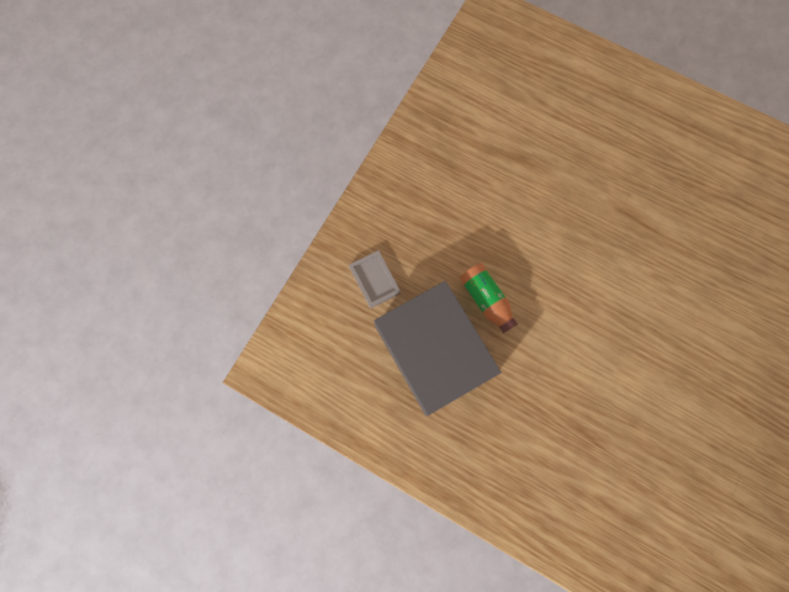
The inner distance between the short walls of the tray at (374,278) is 74 mm.
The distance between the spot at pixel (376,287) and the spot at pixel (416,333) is 130 mm.
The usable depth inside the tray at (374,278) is 8 mm.
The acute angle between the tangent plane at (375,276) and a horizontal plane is 0°.
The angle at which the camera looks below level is 77°.
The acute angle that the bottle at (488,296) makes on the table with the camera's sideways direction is 57°.
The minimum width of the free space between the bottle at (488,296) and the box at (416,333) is 32 mm.
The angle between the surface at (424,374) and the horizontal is 0°.
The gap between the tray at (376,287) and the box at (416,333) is 31 mm.
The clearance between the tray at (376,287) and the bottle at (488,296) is 106 mm.
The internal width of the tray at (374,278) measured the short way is 47 mm.
